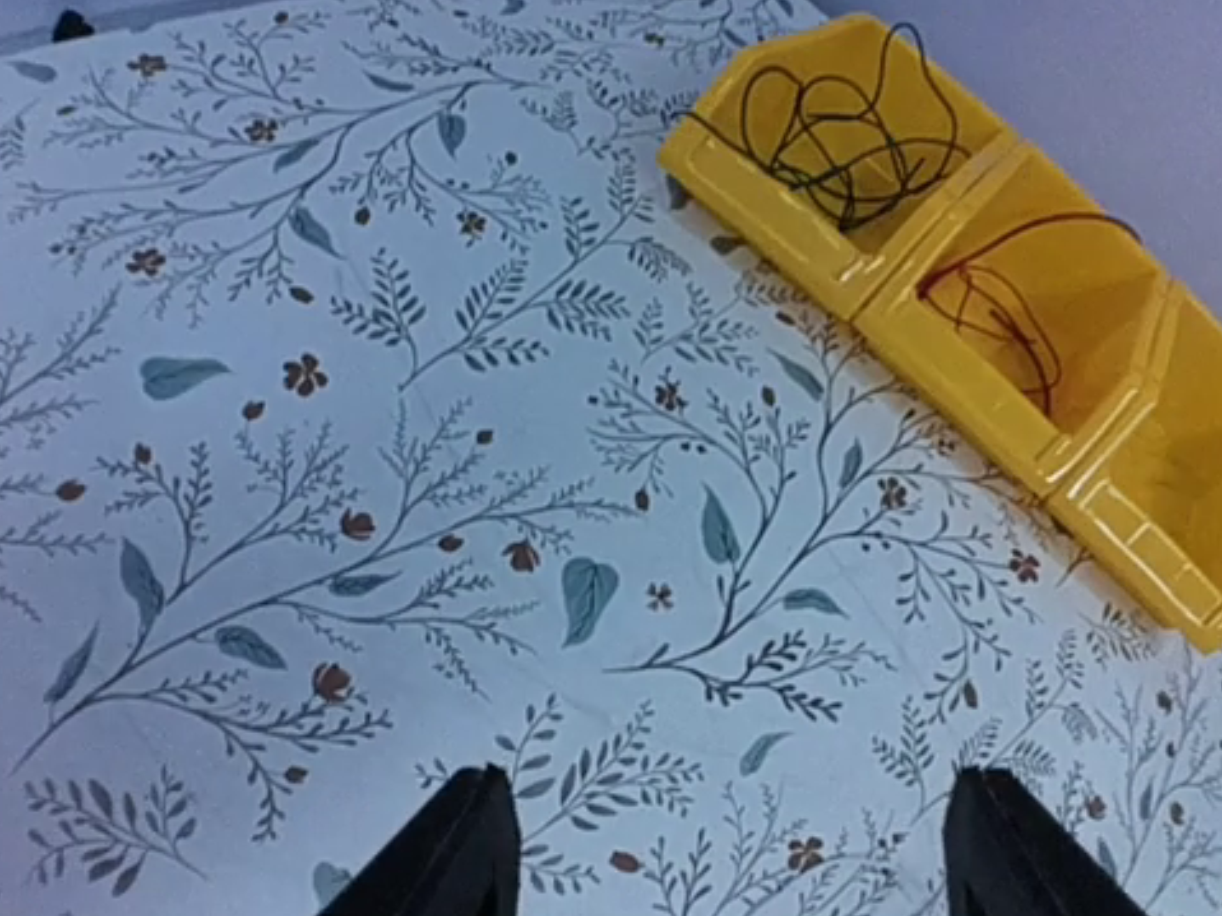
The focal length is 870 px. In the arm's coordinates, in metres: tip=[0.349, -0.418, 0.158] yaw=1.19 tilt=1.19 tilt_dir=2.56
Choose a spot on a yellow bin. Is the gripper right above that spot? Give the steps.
Yellow bin: at (835, 266)
Where the gripper would land: (471, 894)
Offset right in the picture ≈ 0.111 m
Offset up in the picture ≈ 0.262 m
Picture right, in the arm's axes = (cos(yaw), sin(yaw)) = (cos(1.19), sin(1.19)) = (0.372, 0.928)
Picture up, in the arm's axes = (-sin(yaw), cos(yaw)) = (-0.928, 0.372)
Move = offset right * picture right + offset up * picture up = 0.111 * (0.372, 0.928) + 0.262 * (-0.928, 0.372) = (-0.202, 0.200) m
Target = tip + move = (0.349, -0.418) + (-0.202, 0.200) = (0.147, -0.218) m
Distance to move = sqrt((-0.202)^2 + 0.200^2) = 0.284 m
Lined up (within 0.02 m)? 0.284 >= 0.02, so no
